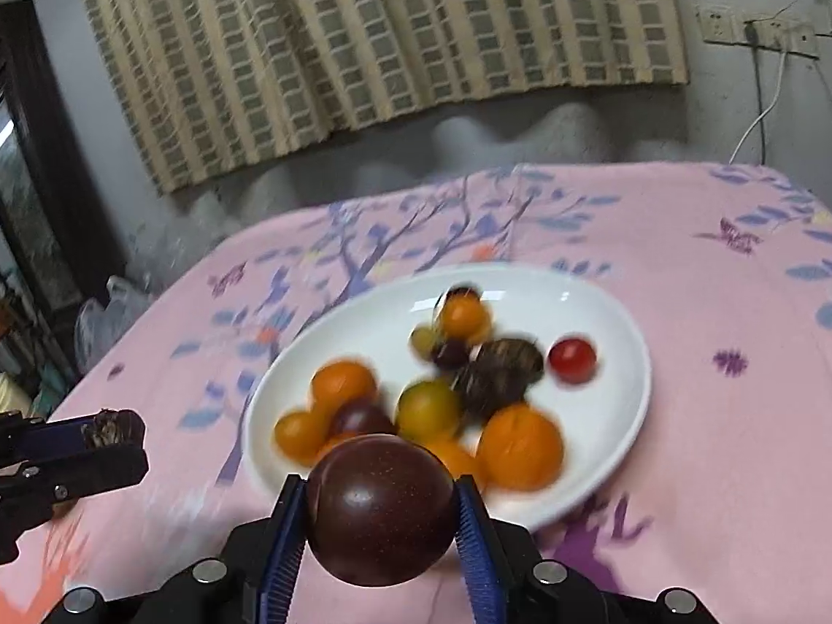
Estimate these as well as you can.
| the dark round fruit at (384, 517) width estimate (inches) | 1.4 |
| viewer distance to the red tomato (inches) | 9.7 |
| further back: the dark round fruit at (384, 517) or the white plate | white plate |
| line length the dark round fruit at (384, 517) to the red tomato at (571, 359) (inches) | 7.5 |
